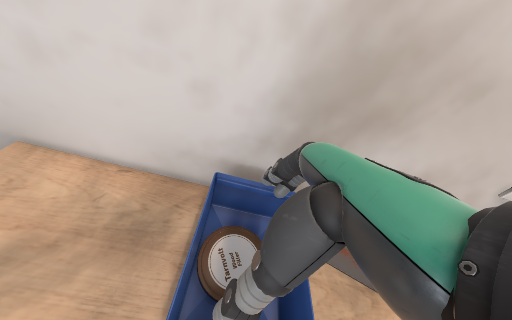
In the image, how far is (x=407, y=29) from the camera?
0.209 meters

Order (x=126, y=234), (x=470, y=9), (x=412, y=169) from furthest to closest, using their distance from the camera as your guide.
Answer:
(x=412, y=169) > (x=126, y=234) > (x=470, y=9)

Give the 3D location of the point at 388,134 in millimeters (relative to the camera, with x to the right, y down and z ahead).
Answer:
(215, -41, 296)

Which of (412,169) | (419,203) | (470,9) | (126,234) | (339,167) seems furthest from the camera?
(412,169)

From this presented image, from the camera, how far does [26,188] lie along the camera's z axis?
11.39 inches

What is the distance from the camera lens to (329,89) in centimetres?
25.7

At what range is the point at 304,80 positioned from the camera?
0.251 meters

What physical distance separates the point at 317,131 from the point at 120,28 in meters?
0.301

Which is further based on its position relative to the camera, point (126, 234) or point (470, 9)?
point (126, 234)

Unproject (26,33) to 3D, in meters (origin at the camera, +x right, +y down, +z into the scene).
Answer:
(-0.294, -0.162, 0.234)

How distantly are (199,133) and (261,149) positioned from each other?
11.2 centimetres

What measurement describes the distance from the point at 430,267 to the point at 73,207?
41.6cm

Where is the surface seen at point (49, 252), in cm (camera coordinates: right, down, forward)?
(-27.3, 12.2, 24.2)

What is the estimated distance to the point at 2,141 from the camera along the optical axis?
352mm

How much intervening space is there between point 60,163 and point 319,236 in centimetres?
46.4

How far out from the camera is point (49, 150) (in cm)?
34.9

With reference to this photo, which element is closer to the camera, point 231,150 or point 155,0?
point 155,0

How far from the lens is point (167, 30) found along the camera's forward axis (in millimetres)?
223

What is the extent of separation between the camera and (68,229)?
0.873 ft

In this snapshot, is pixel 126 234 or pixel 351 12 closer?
pixel 351 12

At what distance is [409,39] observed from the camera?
215 millimetres

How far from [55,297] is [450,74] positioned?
0.558 metres

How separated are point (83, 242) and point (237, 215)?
0.762ft
